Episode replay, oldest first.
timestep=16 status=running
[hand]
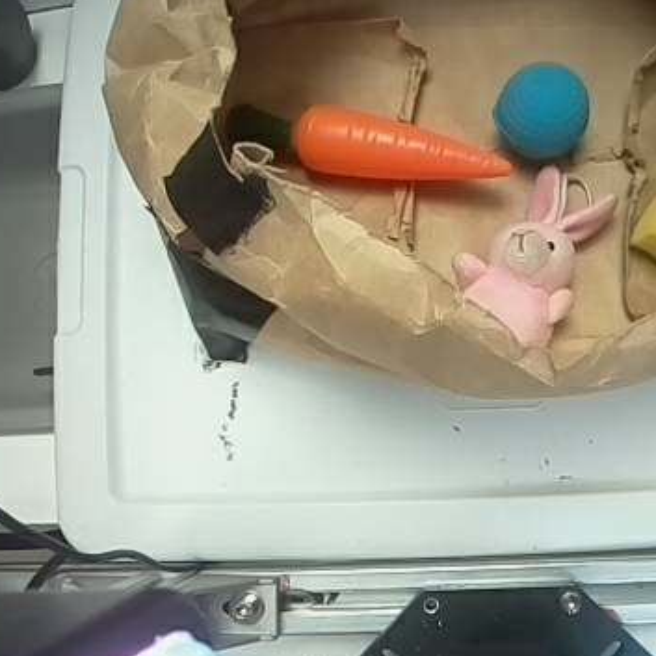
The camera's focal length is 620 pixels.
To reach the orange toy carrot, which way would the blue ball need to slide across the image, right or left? left
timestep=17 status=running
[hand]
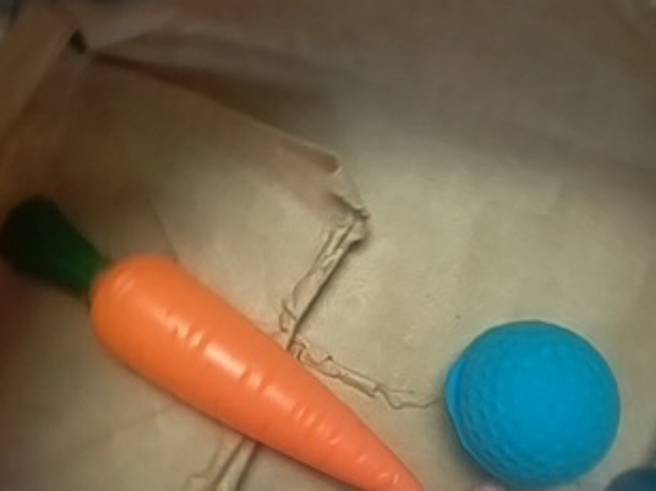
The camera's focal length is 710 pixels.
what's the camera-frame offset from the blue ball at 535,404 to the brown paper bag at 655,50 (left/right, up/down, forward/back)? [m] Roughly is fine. 0.02 meters right, 0.08 meters up, 0.01 meters back
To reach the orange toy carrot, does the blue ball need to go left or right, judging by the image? left
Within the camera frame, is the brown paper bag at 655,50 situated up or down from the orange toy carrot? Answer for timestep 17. up
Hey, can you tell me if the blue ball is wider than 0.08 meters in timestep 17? nope
